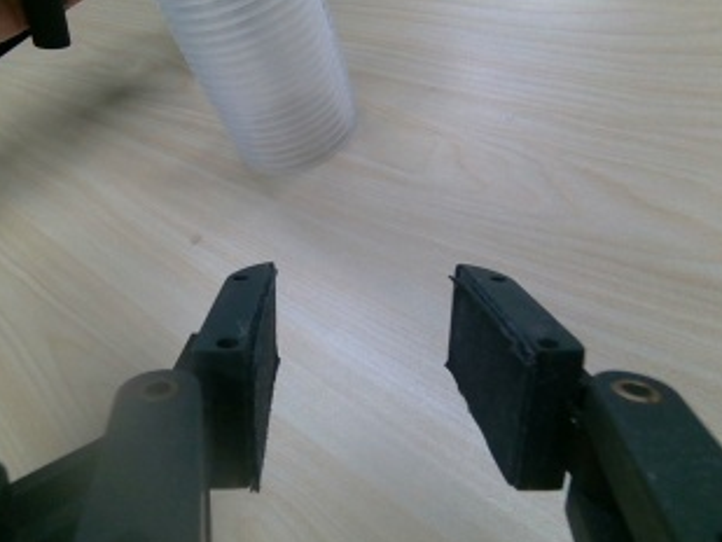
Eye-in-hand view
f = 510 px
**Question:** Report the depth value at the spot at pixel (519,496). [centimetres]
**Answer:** Around 15cm.

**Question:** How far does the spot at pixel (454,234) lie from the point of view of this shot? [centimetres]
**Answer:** Around 21cm.

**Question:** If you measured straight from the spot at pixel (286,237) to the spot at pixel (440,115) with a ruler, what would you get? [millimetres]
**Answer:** Around 100mm.

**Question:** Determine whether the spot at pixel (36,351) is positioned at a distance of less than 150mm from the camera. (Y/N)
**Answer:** N.

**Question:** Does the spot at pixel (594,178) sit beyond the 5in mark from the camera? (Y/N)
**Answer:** Y.

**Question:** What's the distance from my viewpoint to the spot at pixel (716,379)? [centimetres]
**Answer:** Around 16cm.

